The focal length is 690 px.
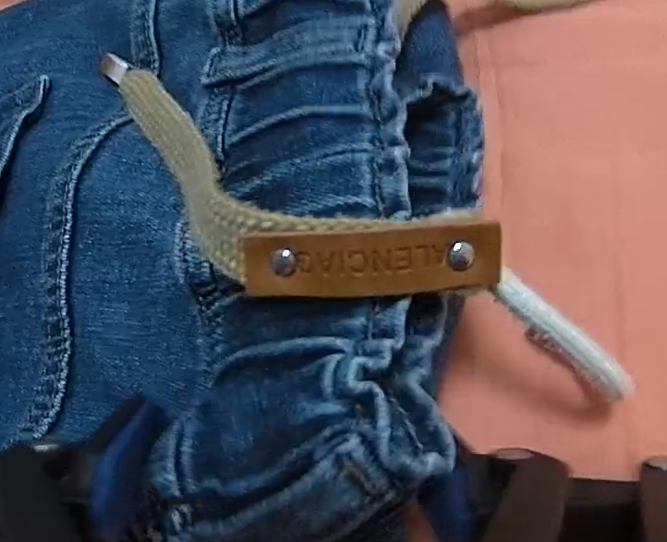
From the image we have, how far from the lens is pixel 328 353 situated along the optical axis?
132 mm

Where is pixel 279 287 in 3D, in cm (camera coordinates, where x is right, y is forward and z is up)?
(-1.0, 13.3, -0.3)

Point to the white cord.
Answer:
[567,342]

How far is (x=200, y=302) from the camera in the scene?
0.169 meters

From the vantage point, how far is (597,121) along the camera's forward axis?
225mm

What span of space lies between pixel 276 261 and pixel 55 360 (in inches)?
3.66

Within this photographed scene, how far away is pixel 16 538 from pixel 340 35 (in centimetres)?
16.1

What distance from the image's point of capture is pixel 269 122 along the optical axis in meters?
0.182

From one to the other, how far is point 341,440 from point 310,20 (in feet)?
0.434

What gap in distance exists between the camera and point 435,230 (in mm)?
137

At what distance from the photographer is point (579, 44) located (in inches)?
9.58

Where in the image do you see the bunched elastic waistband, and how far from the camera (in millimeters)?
(317,147), 172 millimeters

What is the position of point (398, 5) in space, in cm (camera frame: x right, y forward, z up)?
(2.1, 19.8, 8.1)

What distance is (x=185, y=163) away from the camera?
0.184m

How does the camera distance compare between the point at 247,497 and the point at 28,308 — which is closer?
the point at 247,497

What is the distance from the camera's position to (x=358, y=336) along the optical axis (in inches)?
5.32

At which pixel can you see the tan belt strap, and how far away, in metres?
(197, 176), 0.178 metres

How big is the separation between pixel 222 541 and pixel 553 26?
225 millimetres

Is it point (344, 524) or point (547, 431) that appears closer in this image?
point (344, 524)

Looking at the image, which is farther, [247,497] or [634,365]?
[634,365]
